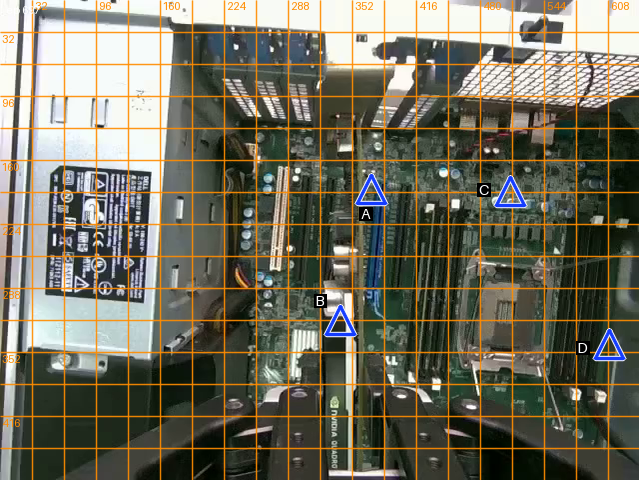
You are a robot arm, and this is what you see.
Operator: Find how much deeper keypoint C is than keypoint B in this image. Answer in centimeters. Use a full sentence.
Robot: The front-to-back separation from keypoint B back to keypoint C is 19.5 centimeters.
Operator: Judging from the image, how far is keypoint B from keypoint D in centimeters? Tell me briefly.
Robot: Straight-line distance, keypoint B to keypoint D: 31.5 centimeters.
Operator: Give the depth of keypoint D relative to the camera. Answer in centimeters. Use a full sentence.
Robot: The image puts keypoint D at a depth of 33.1 centimeters.
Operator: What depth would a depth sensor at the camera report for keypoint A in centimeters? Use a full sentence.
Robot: The image puts keypoint A at a depth of 33.3 centimeters.
